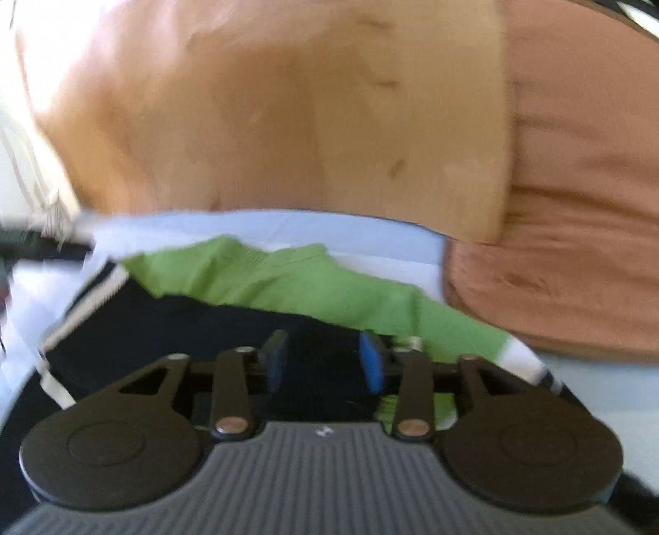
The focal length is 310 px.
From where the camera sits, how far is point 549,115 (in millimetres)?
183

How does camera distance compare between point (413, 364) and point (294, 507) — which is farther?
point (413, 364)

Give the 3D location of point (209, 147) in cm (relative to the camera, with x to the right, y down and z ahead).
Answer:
(-15.5, -16.2, 34.6)

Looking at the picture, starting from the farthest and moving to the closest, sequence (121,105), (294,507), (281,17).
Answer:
(121,105), (281,17), (294,507)

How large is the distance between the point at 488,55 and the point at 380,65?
98mm

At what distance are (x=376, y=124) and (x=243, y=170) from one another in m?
0.173

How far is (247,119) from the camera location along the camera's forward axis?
31.6 cm

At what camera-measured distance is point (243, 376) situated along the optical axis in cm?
8.0

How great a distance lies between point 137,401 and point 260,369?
0.138 ft

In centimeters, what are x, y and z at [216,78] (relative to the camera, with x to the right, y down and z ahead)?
(-13.5, -22.9, 28.9)

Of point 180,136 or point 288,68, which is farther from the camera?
point 180,136

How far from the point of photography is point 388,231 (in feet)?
0.874

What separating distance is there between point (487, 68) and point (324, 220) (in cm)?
21.0

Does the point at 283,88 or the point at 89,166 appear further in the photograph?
the point at 89,166

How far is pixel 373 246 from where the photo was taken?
255 mm

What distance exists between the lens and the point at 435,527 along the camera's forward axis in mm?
31

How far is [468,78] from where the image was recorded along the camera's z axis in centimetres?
20.5

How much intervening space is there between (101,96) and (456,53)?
506 mm

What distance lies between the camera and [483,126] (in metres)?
0.227

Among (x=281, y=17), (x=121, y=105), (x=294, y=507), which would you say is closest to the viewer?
(x=294, y=507)

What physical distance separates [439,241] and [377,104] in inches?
5.66

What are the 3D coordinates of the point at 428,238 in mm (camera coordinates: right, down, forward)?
(82, -31, 251)

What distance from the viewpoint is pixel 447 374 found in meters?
0.083
